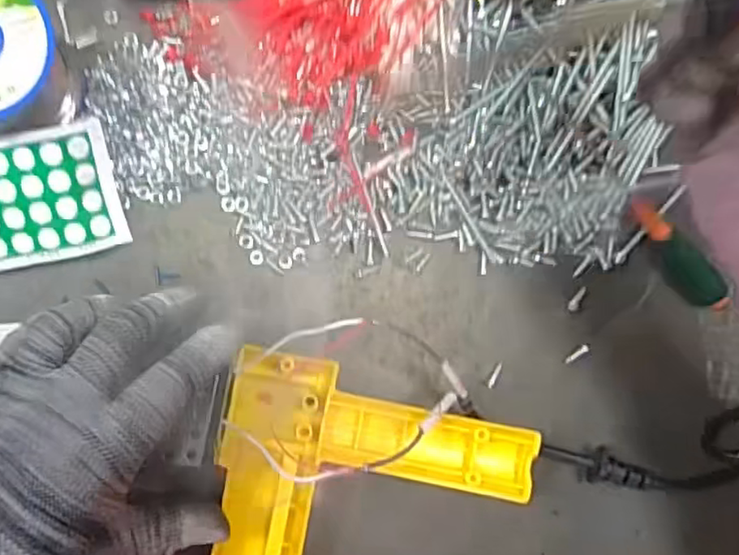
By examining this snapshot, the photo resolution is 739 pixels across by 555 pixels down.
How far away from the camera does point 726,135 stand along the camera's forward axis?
246 mm

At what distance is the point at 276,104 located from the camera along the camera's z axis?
1.023 ft

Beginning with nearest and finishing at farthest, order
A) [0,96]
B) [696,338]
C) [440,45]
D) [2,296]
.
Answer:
[0,96] → [2,296] → [440,45] → [696,338]

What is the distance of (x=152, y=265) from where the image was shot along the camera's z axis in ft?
1.004

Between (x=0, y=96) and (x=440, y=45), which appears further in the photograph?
(x=440, y=45)

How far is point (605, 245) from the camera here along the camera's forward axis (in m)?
0.360

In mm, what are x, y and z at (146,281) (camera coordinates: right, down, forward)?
(-118, 2, 307)

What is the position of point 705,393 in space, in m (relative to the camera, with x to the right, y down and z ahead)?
(0.180, 0.065, 0.375)

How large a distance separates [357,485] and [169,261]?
156 mm

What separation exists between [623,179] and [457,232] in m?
0.092

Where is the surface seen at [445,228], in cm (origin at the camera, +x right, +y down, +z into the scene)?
(3.7, -2.5, 34.0)

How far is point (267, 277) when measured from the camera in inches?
12.48

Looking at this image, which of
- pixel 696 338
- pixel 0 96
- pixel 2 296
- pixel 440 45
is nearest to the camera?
pixel 0 96

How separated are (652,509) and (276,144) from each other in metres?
0.284

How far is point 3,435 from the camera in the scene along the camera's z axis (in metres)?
0.207

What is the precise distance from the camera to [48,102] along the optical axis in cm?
27.6

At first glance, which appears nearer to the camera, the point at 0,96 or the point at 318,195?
the point at 0,96

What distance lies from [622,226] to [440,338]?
0.114m

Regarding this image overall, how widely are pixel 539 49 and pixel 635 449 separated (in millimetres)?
219

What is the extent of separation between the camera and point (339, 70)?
312mm

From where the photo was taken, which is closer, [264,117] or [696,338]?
[264,117]

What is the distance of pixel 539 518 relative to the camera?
1.145 feet

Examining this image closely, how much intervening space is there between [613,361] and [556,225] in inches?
3.21
